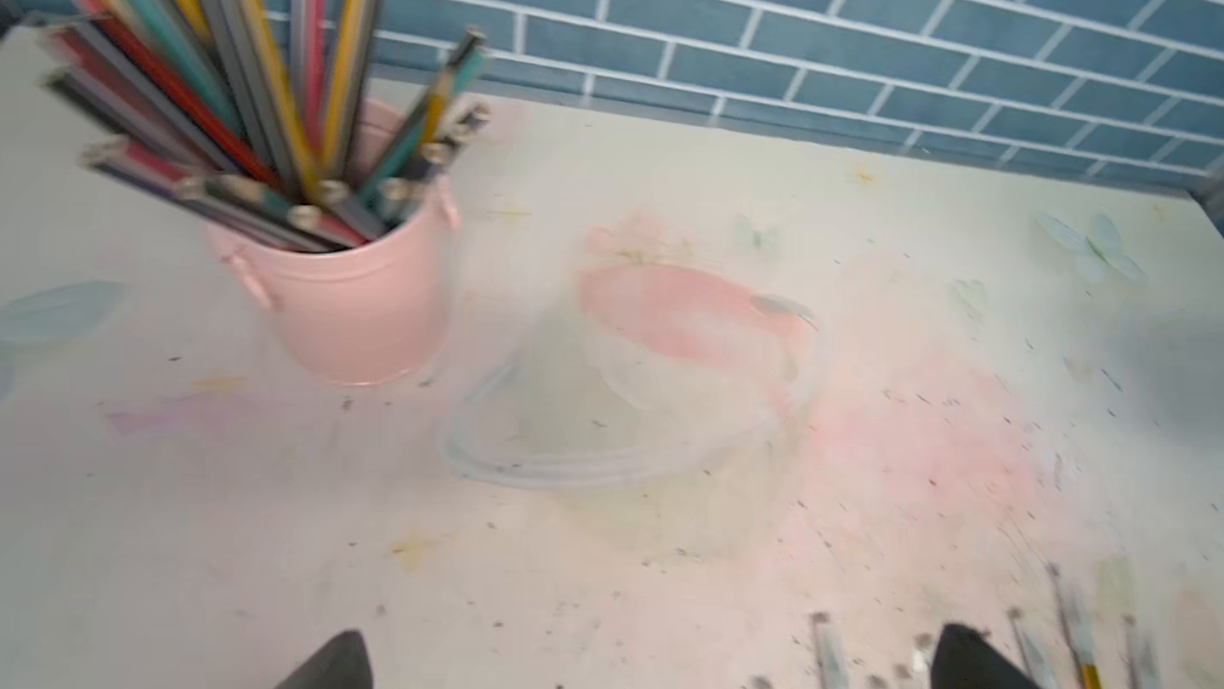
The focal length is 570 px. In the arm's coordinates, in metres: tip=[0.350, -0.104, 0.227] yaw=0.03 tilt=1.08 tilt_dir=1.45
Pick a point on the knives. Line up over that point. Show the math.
Knives: at (836, 686)
Going straight down, the gripper lands at: (532, 687)
Offset right in the image ≈ 0.158 m
Offset up in the image ≈ 0.001 m
Image right, in the arm's axes = (cos(yaw), sin(yaw)) = (cos(0.03), sin(0.03)) = (1.000, 0.030)
Image up, in the arm's axes = (-sin(yaw), cos(yaw)) = (-0.030, 1.000)
Move = offset right × image right + offset up × image up = 0.158 × (1.000, 0.030) + 0.001 × (-0.030, 1.000) = (0.158, 0.006) m
Target = tip + move = (0.350, -0.104) + (0.158, 0.006) = (0.508, -0.098) m
Distance to move = √(0.158² + 0.006²) = 0.158 m
Already lined up (within 0.02 m)? 0.158 ≥ 0.02, so no
